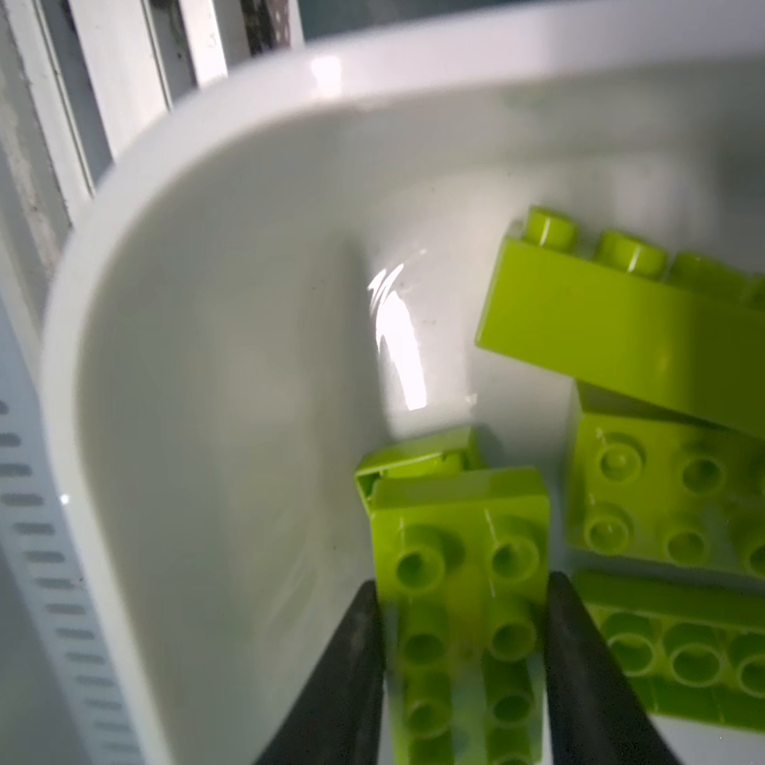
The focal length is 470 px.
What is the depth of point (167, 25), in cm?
11.2
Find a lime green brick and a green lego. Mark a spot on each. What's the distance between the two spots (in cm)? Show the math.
Lime green brick: at (688, 495), depth ≈ 9.5 cm
Green lego: at (735, 659), depth ≈ 11.2 cm
Offset across the image ≈ 4.6 cm
Depth offset = 11.2 - 9.5 = 1.7 cm
Straight-line distance = √(offset across the image² + depth offset²) = √(4.6² + 1.7²) = 4.9 cm
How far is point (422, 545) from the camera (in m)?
0.081
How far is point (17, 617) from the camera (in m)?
0.178
